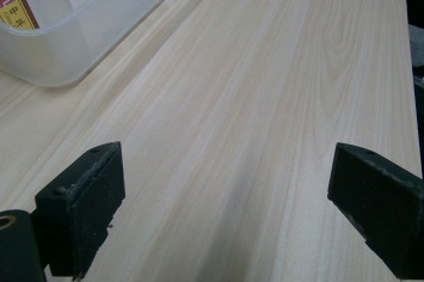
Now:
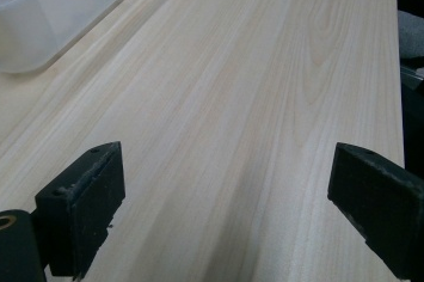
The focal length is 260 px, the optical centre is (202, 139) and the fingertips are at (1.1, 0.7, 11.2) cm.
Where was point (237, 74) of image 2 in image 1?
[258, 87]
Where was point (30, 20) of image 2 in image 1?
[69, 40]
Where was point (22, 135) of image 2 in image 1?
[60, 146]
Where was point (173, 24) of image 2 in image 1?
[195, 39]
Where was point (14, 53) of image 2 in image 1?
[51, 68]
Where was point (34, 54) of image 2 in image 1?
[69, 69]
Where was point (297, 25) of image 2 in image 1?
[313, 39]
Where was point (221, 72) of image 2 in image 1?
[243, 85]
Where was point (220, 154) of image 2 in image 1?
[245, 164]
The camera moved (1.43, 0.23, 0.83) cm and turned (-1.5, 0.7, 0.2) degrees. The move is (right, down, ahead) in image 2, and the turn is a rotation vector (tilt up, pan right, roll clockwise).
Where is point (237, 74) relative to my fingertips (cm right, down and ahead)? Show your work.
Same point in image 1: (258, 87)
Lens distortion: small
Corrected for the turn = (258, 87) rotated by (1.5, -0.7, -0.2) degrees = (255, 80)
Disparity in x = 255 − 237 = 18 px
Pixels from centre = 255 − 202 = 53 px
Depth = (focal length × move right − pixels from centre × move ahead) / disparity = (260 × 1.43 − 53 × 0.83) / 18 = (371.8 − 43.99) / 18 = 327.81 / 18 = 18.2 cm
Right of the camera = (x − centre x) × depth / focal length = (237 − 202) × 18.2 / 260 = 2.5 cm
Down from the camera = (y − centre y) × depth / focal length = (74 − 139) × 18.2 / 260 = -4.5 cm
Offset = (right, down, depth) − fingertips = (2.5, -4.5, 18.2) − (1.1, 0.7, 11.2) = (1.4, -5.2, 7.0) cm
Would the fingertips close on that exact spot? no
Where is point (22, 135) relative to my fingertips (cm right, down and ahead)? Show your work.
Same point in image 1: (60, 146)
Lens distortion: small
Corrected for the turn = (60, 146) rotated by (1.5, -0.7, -0.2) degrees = (56, 140)
Disparity in x = 56 − 22 = 34 px
Pixels from centre = 56 − 202 = -146 px
Depth = (focal length × move right − pixels from centre × move ahead) / disparity = (260 × 1.43 − (-146) × 0.83) / 34 = (371.8 − (-121.18)) / 34 = 492.98 / 34 = 14.5 cm
Right of the camera ≈ -10.2 cm
Down from the camera ≈ -0.2 cm
Offset = (right, down, depth) − fingertips = (-10.2, -0.2, 14.5) − (1.1, 0.7, 11.2) = (-11.3, -0.9, 3.3) cm
Would the fingertips close on that exact spot? no
